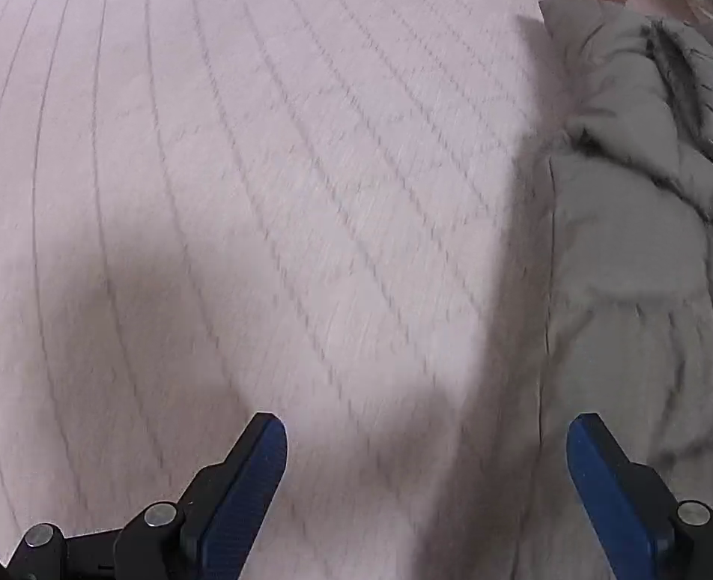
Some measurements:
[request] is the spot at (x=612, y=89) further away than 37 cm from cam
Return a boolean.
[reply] False
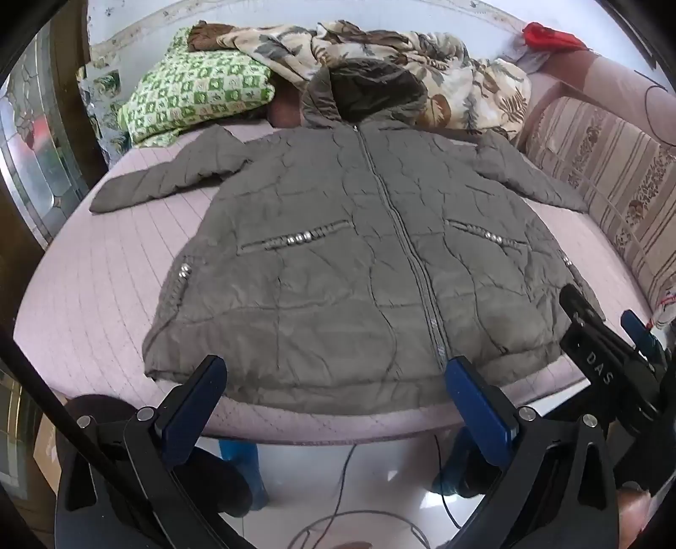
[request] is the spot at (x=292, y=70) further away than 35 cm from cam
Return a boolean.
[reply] True
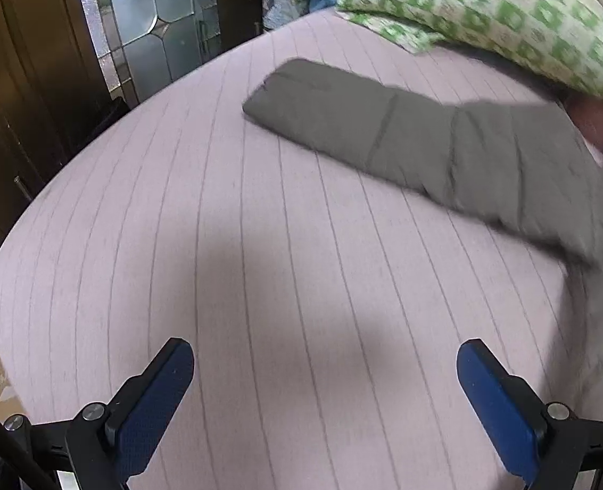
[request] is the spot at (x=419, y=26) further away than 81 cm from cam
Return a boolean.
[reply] False
